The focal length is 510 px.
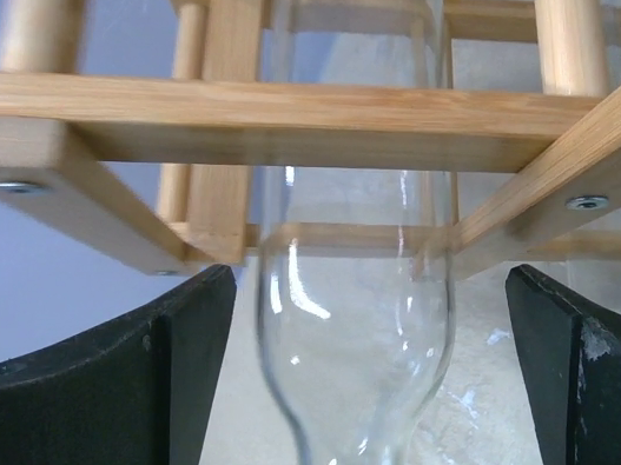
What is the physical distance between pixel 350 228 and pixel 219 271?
4.2 centimetres

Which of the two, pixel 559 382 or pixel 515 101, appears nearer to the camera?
pixel 515 101

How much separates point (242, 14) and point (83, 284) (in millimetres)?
271

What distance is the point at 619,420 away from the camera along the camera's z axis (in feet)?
0.255

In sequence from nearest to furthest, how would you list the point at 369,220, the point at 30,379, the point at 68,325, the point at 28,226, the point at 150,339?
the point at 30,379 → the point at 150,339 → the point at 369,220 → the point at 28,226 → the point at 68,325

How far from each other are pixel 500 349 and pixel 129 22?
0.319 metres

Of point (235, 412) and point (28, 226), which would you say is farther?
point (235, 412)

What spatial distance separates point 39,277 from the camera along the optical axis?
0.379m

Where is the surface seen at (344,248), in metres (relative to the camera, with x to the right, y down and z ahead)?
(0.009, 0.004, 0.125)

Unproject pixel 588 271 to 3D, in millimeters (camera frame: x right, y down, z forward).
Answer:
(131, 19, 227)

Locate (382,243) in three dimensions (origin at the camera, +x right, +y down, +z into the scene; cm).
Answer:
(1.8, 0.3, 12.4)

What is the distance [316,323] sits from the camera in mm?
127

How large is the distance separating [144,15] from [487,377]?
1.063 ft

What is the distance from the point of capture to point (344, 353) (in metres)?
0.128

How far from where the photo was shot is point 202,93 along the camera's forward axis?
0.285ft

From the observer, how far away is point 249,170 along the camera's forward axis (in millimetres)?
182

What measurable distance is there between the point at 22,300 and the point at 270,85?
35.3 cm

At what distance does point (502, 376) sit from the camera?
0.830ft

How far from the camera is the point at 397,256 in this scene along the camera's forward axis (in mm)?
124

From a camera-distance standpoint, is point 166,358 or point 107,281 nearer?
point 166,358

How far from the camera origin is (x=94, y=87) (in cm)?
8.7

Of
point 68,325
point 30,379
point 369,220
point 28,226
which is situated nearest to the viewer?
point 30,379
